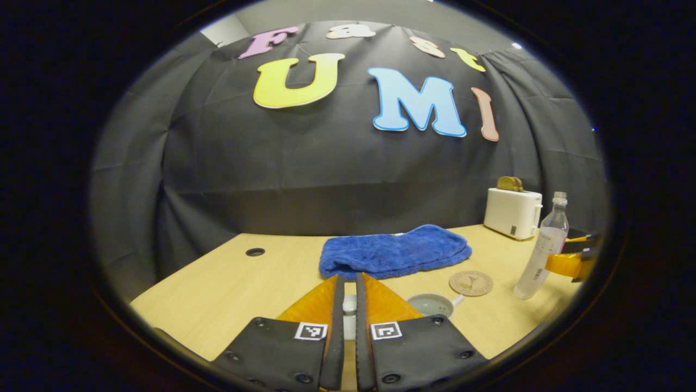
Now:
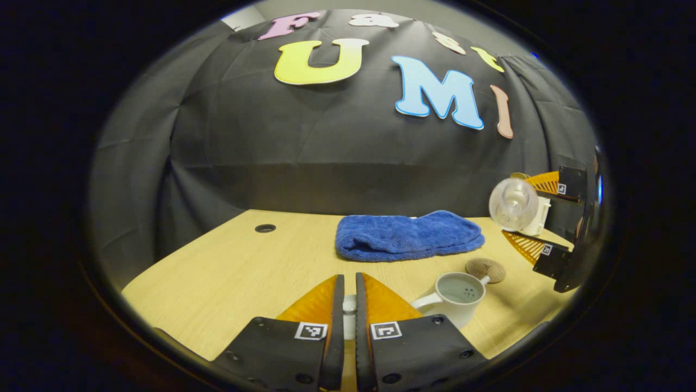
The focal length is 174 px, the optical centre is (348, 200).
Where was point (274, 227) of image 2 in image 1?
[263, 251]
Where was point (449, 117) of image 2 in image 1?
[429, 128]
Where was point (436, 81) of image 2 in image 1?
[414, 91]
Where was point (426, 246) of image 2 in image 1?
[408, 264]
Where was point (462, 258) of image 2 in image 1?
[446, 272]
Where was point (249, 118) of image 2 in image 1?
[233, 145]
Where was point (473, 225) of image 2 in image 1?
[459, 237]
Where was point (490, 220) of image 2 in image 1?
[481, 227]
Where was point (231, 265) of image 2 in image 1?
[224, 289]
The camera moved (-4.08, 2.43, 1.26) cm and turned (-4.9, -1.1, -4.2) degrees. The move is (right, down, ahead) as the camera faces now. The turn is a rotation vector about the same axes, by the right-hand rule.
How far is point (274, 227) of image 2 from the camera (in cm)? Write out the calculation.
Same point in image 1: (263, 251)
Lens distortion: too large to triangulate
Estimated depth ≈ 45.5 cm
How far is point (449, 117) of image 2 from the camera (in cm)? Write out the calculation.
Same point in image 1: (429, 128)
Lens distortion: too large to triangulate
Estimated depth ≈ 48.5 cm
